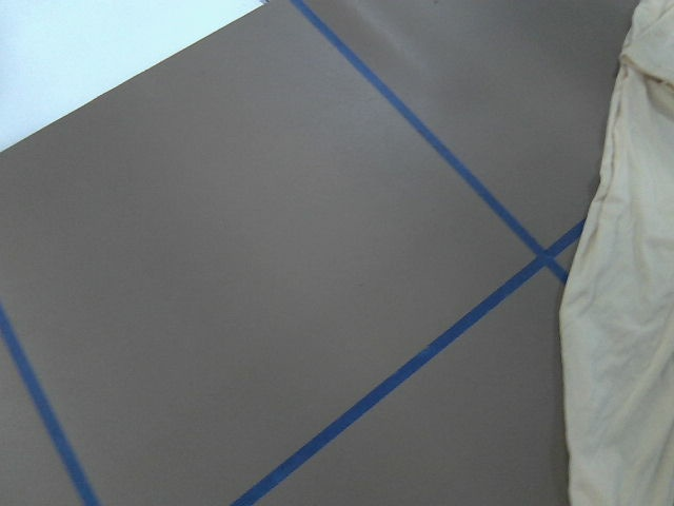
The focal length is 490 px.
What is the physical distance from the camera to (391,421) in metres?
0.381

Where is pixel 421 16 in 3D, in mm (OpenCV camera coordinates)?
(91, -259, 529)

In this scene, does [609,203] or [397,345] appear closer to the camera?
[397,345]

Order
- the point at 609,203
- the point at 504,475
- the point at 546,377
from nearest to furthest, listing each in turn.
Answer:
1. the point at 504,475
2. the point at 546,377
3. the point at 609,203

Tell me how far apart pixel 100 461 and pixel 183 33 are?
0.421 m

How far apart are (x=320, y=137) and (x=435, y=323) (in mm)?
207

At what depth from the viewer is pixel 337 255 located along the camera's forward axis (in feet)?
1.412

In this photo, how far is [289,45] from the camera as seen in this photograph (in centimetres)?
51.5

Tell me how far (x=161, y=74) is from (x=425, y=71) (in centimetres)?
27.1

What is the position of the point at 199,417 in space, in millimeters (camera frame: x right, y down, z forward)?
(-108, 126, 382)

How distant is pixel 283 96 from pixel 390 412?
0.317 m

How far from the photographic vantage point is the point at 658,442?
0.371m

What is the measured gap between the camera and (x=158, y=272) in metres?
0.426

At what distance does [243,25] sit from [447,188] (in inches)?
11.13

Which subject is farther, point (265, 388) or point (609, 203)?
point (609, 203)

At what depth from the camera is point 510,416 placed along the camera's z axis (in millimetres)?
382

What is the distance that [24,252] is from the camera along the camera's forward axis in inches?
17.03

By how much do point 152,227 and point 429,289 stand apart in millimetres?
252

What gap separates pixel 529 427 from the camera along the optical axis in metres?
0.379

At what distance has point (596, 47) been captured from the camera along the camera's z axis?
0.512 meters

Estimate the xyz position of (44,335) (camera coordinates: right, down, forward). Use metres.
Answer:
(-0.243, 0.066, 0.406)

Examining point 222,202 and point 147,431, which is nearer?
point 147,431

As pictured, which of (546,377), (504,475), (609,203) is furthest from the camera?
(609,203)
